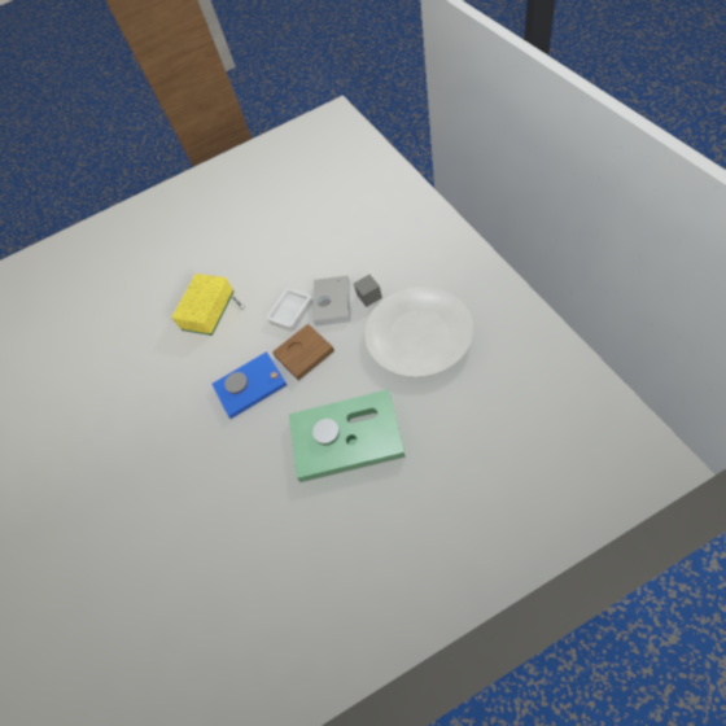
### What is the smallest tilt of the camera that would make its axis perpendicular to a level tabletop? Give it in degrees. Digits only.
33

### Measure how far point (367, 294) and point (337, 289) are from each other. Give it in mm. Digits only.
61

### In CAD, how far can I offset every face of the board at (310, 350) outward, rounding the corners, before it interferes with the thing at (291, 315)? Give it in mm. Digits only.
17

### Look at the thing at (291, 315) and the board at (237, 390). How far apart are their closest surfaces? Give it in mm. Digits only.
53

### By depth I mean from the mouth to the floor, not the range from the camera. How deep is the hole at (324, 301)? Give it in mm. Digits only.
12

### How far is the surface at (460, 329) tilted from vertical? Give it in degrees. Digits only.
68

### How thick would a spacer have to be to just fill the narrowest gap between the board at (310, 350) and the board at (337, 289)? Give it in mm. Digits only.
8

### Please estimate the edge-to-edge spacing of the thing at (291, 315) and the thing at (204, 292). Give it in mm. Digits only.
90

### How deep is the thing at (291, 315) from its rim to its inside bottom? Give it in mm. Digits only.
10

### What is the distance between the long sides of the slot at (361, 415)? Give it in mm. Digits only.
18

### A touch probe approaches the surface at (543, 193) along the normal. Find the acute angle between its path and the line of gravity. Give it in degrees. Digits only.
90

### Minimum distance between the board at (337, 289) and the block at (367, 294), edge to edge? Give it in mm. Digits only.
11

